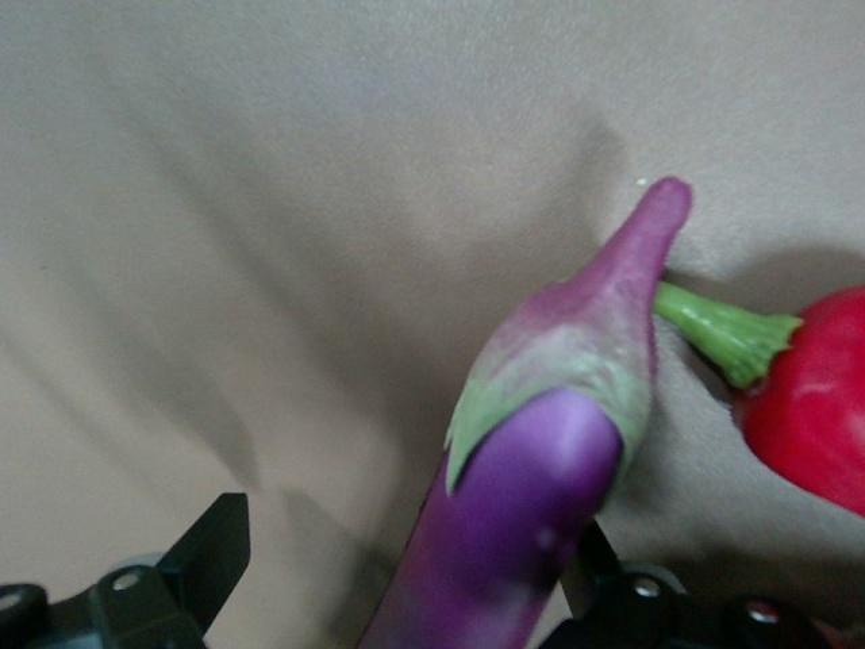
<question>After rotating the picture a whole turn, is the pepper at x=794, y=371 on the left or right of the purple eggplant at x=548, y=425?</question>
<answer>right</answer>
<question>If this photo is mirrored horizontally, which side of the purple eggplant will the pepper at x=794, y=371 be on, left or right?</question>
<answer>left</answer>
